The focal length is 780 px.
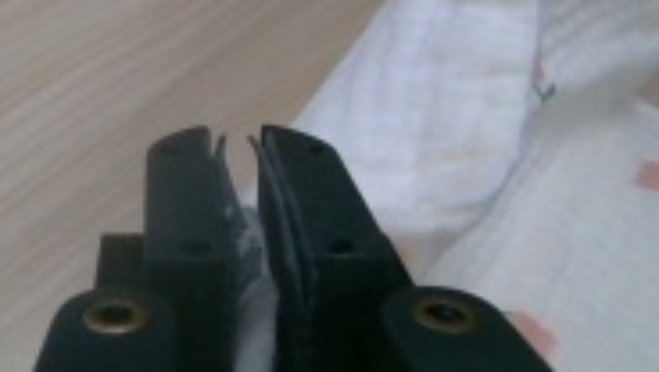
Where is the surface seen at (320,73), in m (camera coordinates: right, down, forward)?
(-0.004, -0.039, 0.275)

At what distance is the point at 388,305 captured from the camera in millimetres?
74

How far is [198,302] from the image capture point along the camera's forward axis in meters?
0.08

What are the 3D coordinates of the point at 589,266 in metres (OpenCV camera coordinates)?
(0.076, 0.024, 0.258)

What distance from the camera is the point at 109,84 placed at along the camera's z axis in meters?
0.24

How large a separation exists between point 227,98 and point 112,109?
0.04 m

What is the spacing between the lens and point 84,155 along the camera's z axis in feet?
0.71

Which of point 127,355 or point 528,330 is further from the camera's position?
point 528,330

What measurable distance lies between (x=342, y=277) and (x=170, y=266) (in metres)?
0.02

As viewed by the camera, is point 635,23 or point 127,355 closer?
point 127,355

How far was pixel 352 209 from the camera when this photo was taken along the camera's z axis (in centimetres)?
8.7

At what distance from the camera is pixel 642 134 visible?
310 mm

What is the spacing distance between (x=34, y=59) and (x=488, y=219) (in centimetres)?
15.2

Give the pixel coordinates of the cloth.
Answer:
[549,19]

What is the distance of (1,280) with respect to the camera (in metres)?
0.18

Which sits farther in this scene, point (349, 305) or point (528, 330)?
point (528, 330)

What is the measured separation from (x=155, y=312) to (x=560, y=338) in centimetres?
18.6

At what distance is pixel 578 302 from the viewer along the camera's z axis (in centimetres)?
24.6
